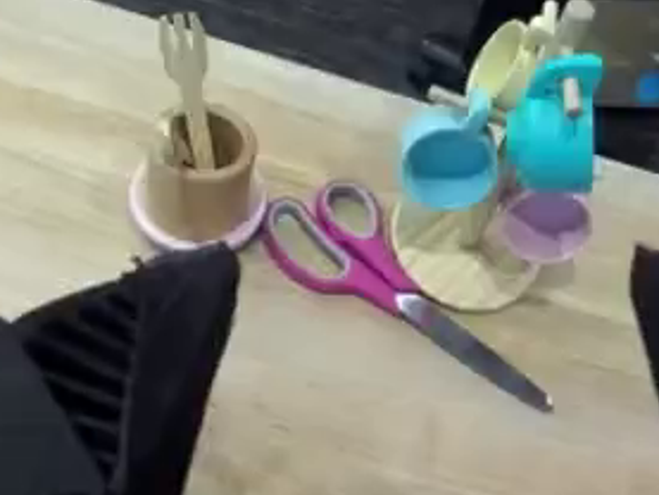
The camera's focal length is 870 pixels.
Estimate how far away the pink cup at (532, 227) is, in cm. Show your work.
True size ≈ 5.2 cm
Edges: (500, 227), (588, 227)
Size in the image = 588 − 500 = 88 px
Distance = focal length × true size ÷ size in the image = 870 × 5.2 ÷ 88 = 51.4 cm
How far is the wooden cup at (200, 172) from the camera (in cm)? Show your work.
True size ≈ 5.4 cm
Edges: (148, 168), (250, 177)
Size in the image = √((250 − 148)² + (177 − 168)²) = 102 px
Distance = focal length × true size ÷ size in the image = 870 × 5.4 ÷ 102 = 46.1 cm
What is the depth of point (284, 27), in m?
1.74
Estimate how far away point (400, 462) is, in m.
0.47
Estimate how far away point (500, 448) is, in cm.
49.0
